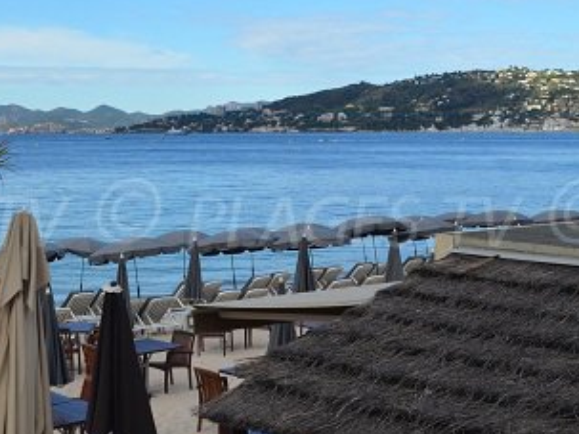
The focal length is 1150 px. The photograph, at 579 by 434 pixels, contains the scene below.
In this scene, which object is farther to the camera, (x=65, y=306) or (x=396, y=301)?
(x=65, y=306)

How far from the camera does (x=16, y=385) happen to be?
25.1 feet

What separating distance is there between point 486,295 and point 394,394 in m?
1.10

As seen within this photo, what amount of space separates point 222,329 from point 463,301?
6.49 ft

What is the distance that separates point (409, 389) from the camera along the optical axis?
5.44 meters

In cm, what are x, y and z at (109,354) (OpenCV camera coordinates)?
(-107, 82, 679)

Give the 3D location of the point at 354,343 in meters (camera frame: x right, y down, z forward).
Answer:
(0.34, 0.66, 6.06)

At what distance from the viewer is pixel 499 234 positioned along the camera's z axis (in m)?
7.27

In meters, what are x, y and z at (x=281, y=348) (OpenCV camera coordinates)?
(-0.04, 0.70, 6.13)

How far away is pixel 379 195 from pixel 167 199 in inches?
598

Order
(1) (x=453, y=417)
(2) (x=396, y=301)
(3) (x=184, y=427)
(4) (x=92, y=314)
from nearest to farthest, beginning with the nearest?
1. (1) (x=453, y=417)
2. (2) (x=396, y=301)
3. (3) (x=184, y=427)
4. (4) (x=92, y=314)

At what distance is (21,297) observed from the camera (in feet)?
25.2

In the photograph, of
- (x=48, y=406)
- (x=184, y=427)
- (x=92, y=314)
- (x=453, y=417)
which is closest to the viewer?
(x=453, y=417)

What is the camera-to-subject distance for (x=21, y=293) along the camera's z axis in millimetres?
7661

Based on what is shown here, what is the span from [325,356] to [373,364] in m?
0.29

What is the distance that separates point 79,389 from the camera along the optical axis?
14.7 meters

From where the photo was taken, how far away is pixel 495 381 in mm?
5353

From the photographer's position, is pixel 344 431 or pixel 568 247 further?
pixel 568 247

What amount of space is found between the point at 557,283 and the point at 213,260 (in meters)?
42.6

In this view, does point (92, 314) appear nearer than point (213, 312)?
No

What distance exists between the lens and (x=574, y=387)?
5.16 meters

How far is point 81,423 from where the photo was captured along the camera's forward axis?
989 centimetres

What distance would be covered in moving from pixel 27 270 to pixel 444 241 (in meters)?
2.75
